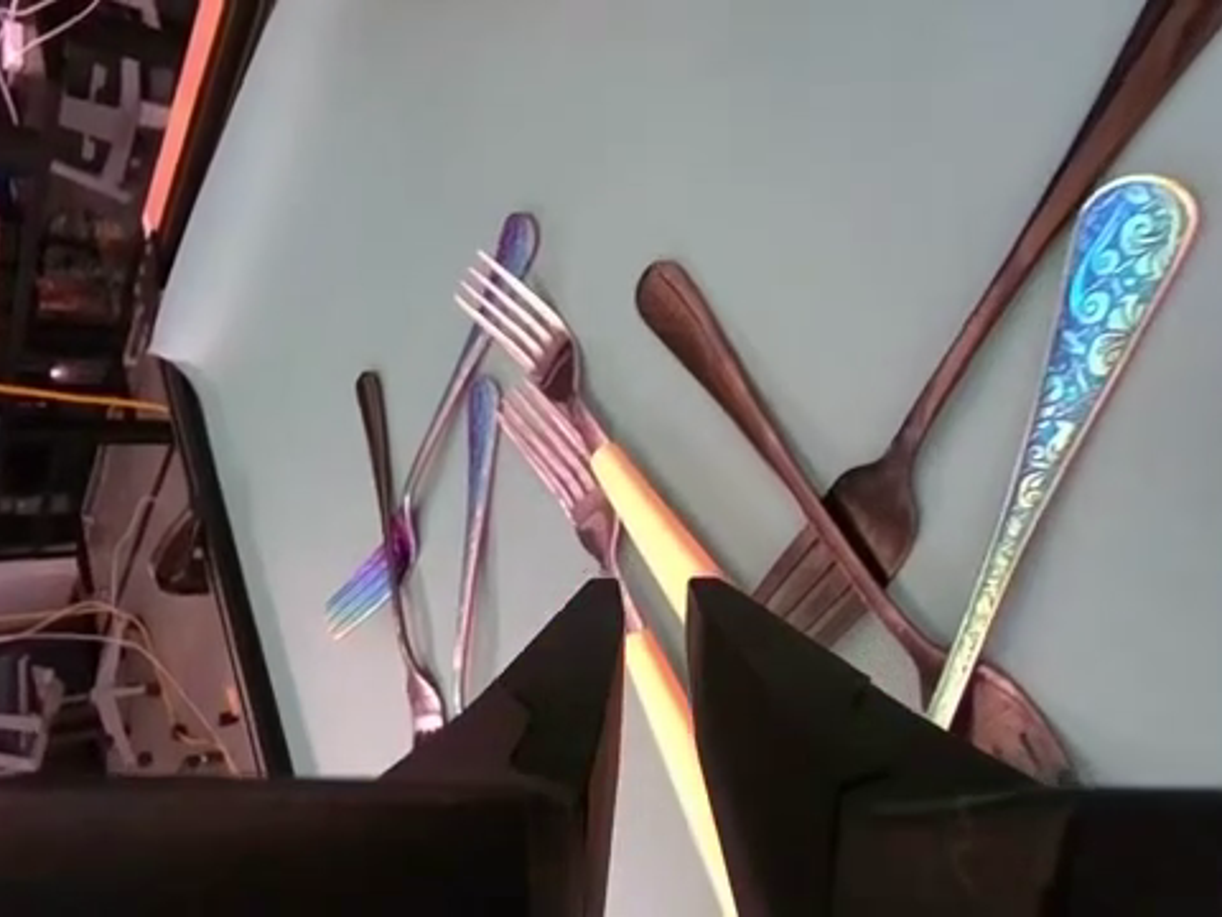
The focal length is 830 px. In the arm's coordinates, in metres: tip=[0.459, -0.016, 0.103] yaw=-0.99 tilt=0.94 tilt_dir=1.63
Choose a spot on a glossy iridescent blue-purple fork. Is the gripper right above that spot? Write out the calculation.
Glossy iridescent blue-purple fork: at (357, 599)
Spot straight below the gripper: (997, 573)
Error right in the picture ≈ -0.293 m
Error up in the picture ≈ -0.025 m
Picture right, in the arm's axes = (cos(yaw), sin(yaw)) = (cos(-0.99), sin(-0.99)) = (0.549, -0.836)
Picture up, in the arm's axes = (-sin(yaw), cos(yaw)) = (0.836, 0.549)
Move = error right × picture right + error up × picture up = -0.293 × (0.549, -0.836) + (-0.025) × (0.836, 0.549) = (-0.182, 0.231) m
Goal = tip + move = (0.459, -0.016) + (-0.182, 0.231) = (0.277, 0.215) m
Distance to move = √((-0.182)² + 0.231²) = 0.294 m
Lined up (within 0.02 m)? 0.294 ≥ 0.02, so no
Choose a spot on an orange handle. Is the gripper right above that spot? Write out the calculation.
Orange handle: at (670, 548)
Spot straight below the gripper: (997, 573)
Error right in the picture ≈ -0.086 m
Error up in the picture ≈ 0.004 m
Picture right, in the arm's axes = (cos(yaw), sin(yaw)) = (cos(-0.99), sin(-0.99)) = (0.549, -0.836)
Picture up, in the arm's axes = (-sin(yaw), cos(yaw)) = (0.836, 0.549)
Move = error right × picture right + error up × picture up = -0.086 × (0.549, -0.836) + 0.004 × (0.836, 0.549) = (-0.044, 0.074) m
Goal = tip + move = (0.459, -0.016) + (-0.044, 0.074) = (0.415, 0.058) m
Distance to move = √((-0.044)² + 0.074²) = 0.086 m
Lined up (within 0.02 m)? 0.086 ≥ 0.02, so no
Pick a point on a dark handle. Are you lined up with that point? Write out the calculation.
Dark handle: at (1106, 131)
Spot straight below the gripper: (997, 573)
Error right in the picture ≈ 0.027 m
Error up in the picture ≈ 0.088 m
Picture right, in the arm's axes = (cos(yaw), sin(yaw)) = (cos(-0.99), sin(-0.99)) = (0.549, -0.836)
Picture up, in the arm's axes = (-sin(yaw), cos(yaw)) = (0.836, 0.549)
Move = error right × picture right + error up × picture up = 0.027 × (0.549, -0.836) + 0.088 × (0.836, 0.549) = (0.088, 0.026) m
Goal = tip + move = (0.459, -0.016) + (0.088, 0.026) = (0.547, 0.010) m
Distance to move = √(0.088² + 0.026²) = 0.092 m
Lined up (within 0.02 m)? 0.092 ≥ 0.02, so no
